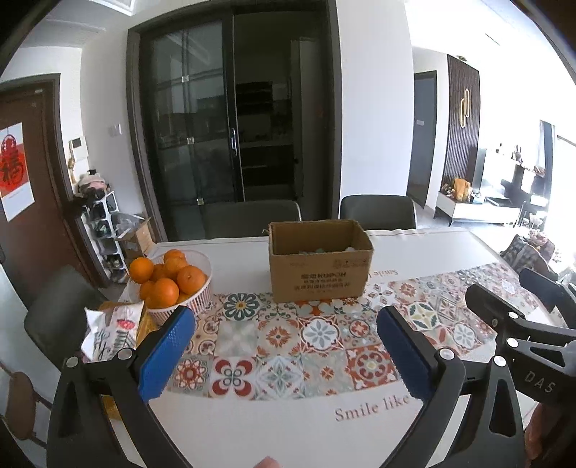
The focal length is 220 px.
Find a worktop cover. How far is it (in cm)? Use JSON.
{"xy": [288, 424], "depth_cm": 28.8}
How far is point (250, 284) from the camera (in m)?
0.608
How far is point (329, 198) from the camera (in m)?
1.712
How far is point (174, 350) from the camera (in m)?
0.087
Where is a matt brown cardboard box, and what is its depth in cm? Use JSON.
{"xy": [320, 273], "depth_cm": 49.1}
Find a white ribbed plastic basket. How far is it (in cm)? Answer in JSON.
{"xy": [196, 300], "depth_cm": 48.3}
